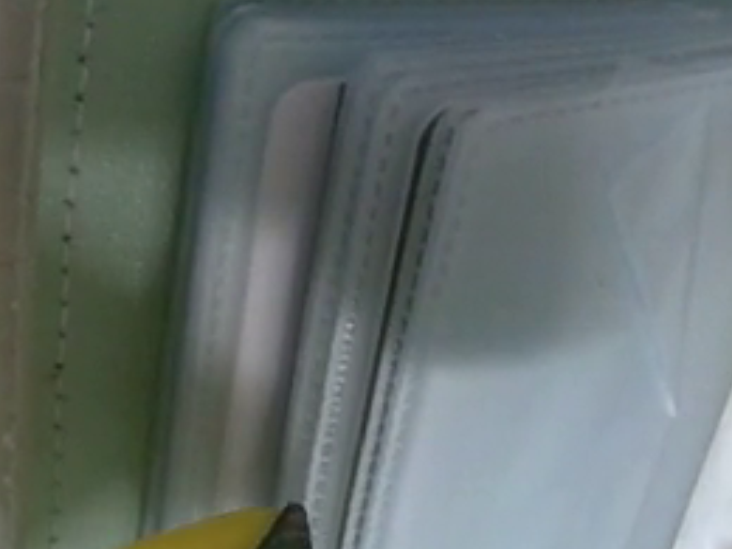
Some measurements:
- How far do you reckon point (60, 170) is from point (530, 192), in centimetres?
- Around 3.8 cm.
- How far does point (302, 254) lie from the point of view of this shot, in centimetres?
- I'd say 9.6 cm.
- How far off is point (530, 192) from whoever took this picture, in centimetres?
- Looks like 9.3 cm.
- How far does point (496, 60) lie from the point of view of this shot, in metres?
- Close to 0.091 m.
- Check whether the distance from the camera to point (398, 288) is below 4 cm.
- nope
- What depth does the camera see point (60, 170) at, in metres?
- Estimated at 0.091 m.
